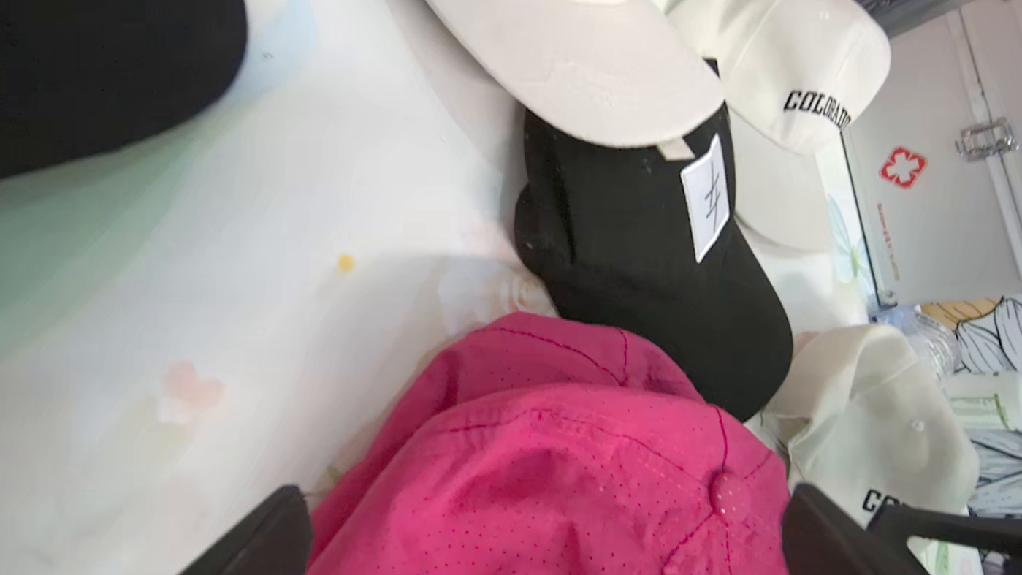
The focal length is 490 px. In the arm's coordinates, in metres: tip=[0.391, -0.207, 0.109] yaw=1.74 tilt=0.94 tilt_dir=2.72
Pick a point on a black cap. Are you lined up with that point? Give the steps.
Black cap: pixel (58, 8)
Going straight down, the gripper lands at: (414, 467)
Error right in the image ≈ -0.105 m
Error up in the image ≈ 0.121 m
Image right, in the arm's axes = (cos(yaw), sin(yaw)) = (cos(1.74), sin(1.74)) = (-0.168, 0.986)
Image up, in the arm's axes = (-sin(yaw), cos(yaw)) = (-0.986, -0.168)
Move = error right * image right + error up * image up = -0.105 * (-0.168, 0.986) + 0.121 * (-0.986, -0.168) = (-0.102, -0.124) m
Goal = tip + move = (0.391, -0.207) + (-0.102, -0.124) = (0.289, -0.331) m
Distance to move = sqrt((-0.102)^2 + (-0.124)^2) = 0.161 m
Lined up (within 0.02 m)? 0.161 >= 0.02, so no
